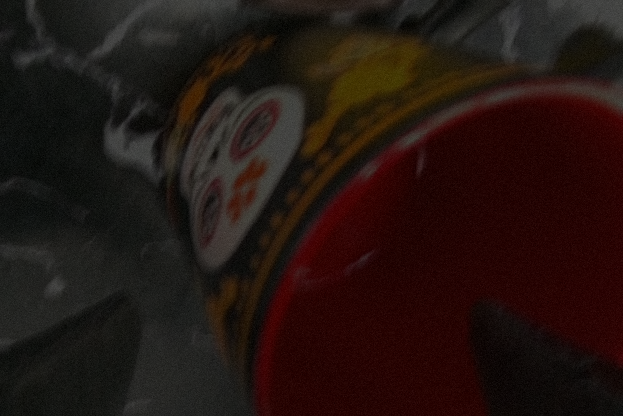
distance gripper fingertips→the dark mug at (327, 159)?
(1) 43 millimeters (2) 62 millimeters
2
